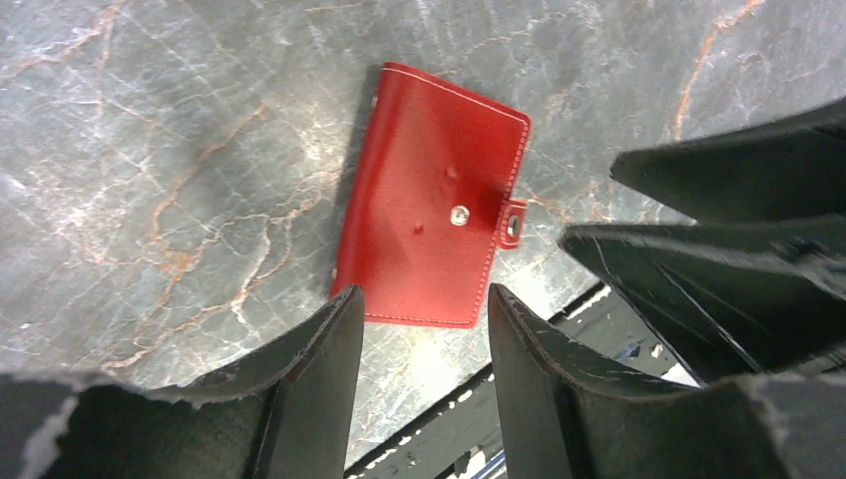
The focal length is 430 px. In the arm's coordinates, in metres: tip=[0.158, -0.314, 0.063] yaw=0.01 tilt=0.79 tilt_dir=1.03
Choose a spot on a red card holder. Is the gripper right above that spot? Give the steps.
Red card holder: at (433, 212)
Going straight down, the gripper lands at: (380, 265)
Offset right in the image ≈ 0.024 m
Offset up in the image ≈ 0.021 m
Image right, in the arm's axes = (cos(yaw), sin(yaw)) = (cos(0.01), sin(0.01)) = (1.000, 0.010)
Image up, in the arm's axes = (-sin(yaw), cos(yaw)) = (-0.010, 1.000)
Move = offset right × image right + offset up × image up = 0.024 × (1.000, 0.010) + 0.021 × (-0.010, 1.000) = (0.024, 0.021) m
New position = tip + move = (0.158, -0.314) + (0.024, 0.021) = (0.182, -0.293) m
Length of the move = √(0.024² + 0.021²) = 0.032 m
Lined up (within 0.02 m)? 0.032 ≥ 0.02, so no
